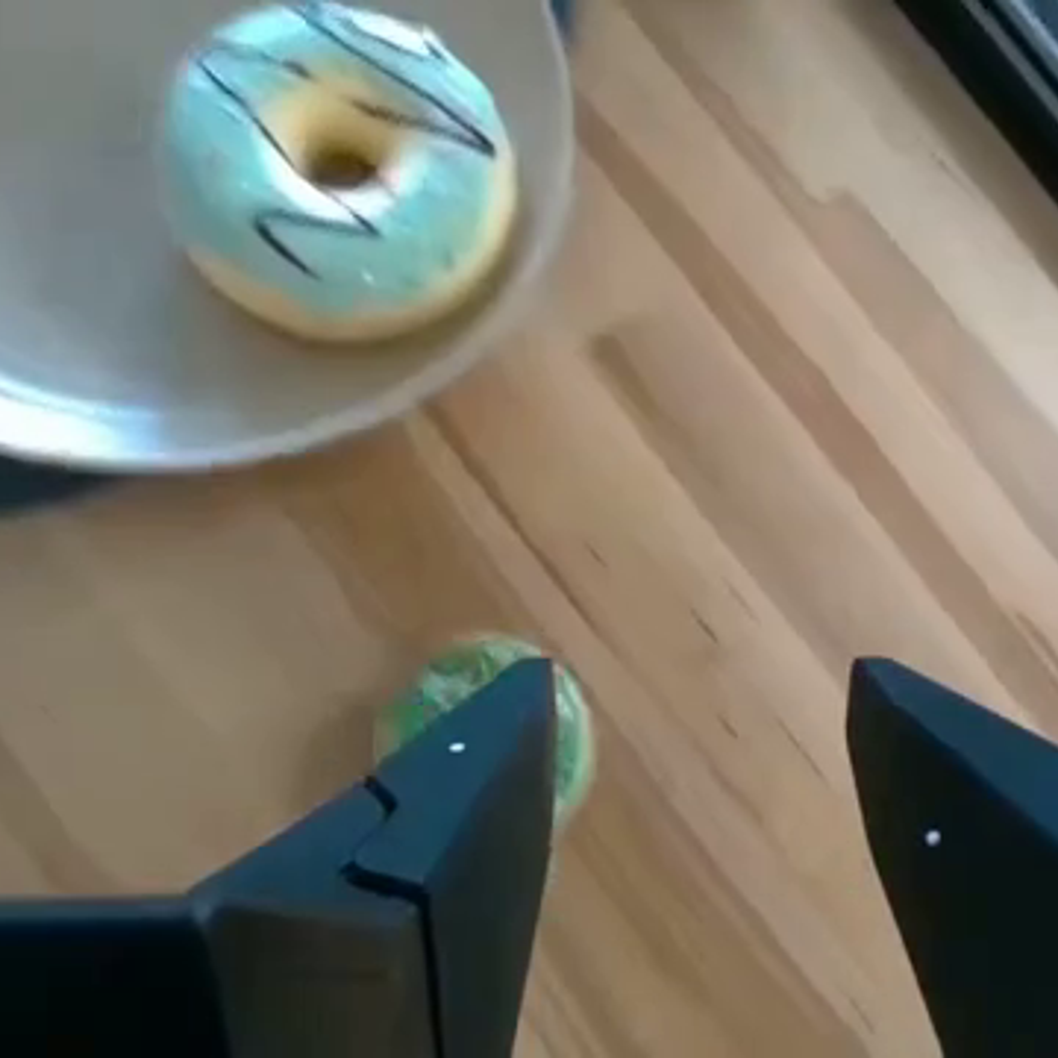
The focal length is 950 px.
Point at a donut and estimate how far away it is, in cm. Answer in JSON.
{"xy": [333, 130], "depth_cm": 23.3}
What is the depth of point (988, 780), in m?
0.074
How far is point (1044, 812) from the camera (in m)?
0.068
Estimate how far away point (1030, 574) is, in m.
0.301
